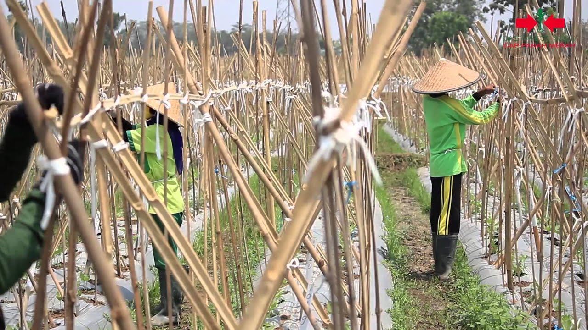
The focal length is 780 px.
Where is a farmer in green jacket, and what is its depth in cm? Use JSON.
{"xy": [158, 183], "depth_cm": 492.7}
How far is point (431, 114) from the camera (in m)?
5.772
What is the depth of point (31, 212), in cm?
277.9
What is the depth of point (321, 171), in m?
2.543
